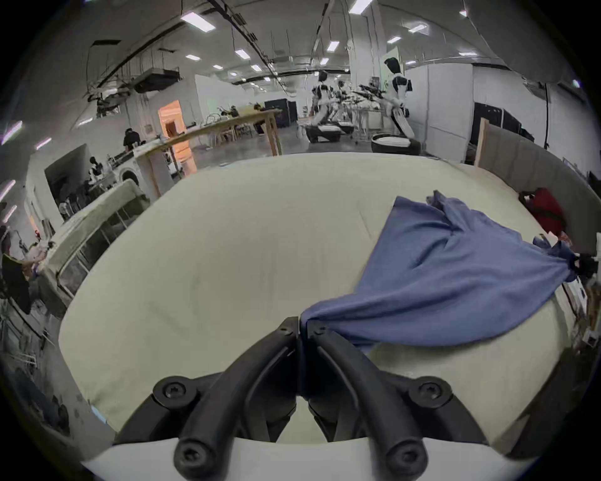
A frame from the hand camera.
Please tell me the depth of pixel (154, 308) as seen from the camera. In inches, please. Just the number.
9.7
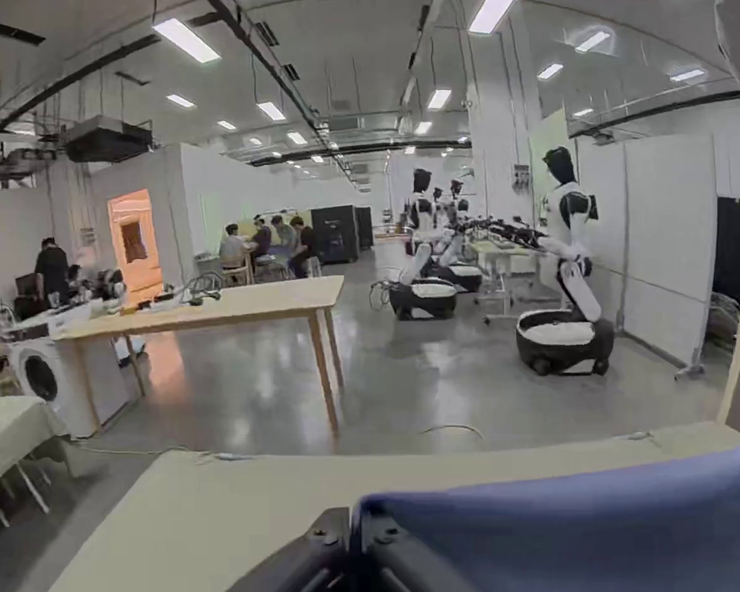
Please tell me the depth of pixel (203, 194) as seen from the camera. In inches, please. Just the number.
253.0
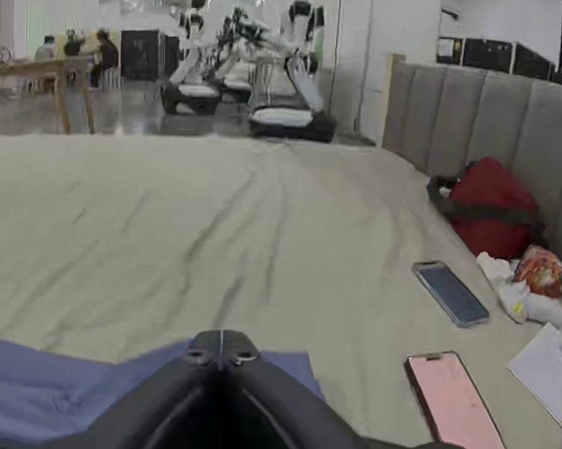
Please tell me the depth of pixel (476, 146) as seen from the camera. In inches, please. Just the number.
28.6
